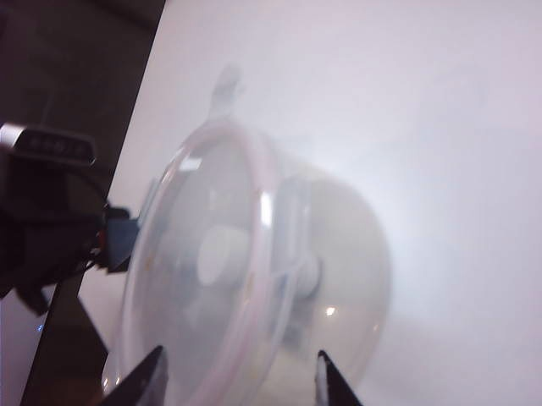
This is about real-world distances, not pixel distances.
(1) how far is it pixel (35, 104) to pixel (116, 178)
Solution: 98.9 cm
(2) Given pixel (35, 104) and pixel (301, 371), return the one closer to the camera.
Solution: pixel (301, 371)
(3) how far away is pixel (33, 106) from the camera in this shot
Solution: 150.1 cm
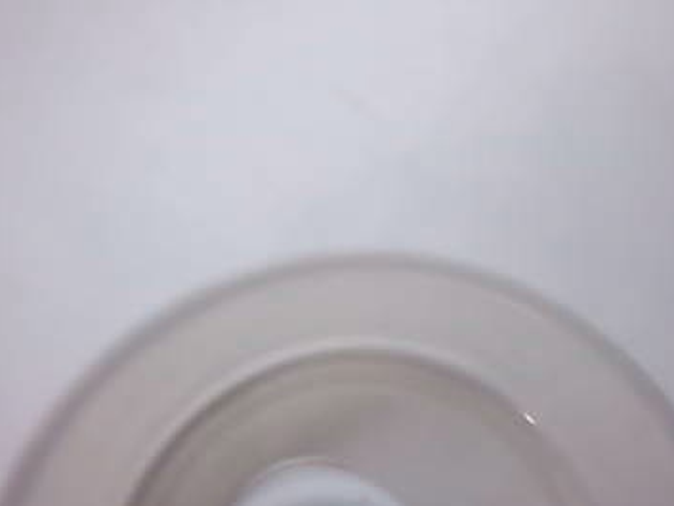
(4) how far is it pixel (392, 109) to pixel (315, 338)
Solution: 7.8 cm
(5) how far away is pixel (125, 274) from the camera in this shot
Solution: 26.2 cm
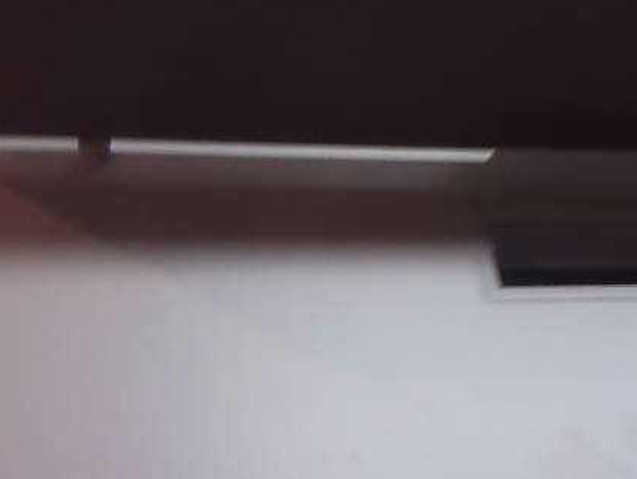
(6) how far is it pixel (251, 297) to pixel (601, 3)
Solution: 32.1 cm
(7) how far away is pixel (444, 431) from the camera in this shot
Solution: 45.6 cm
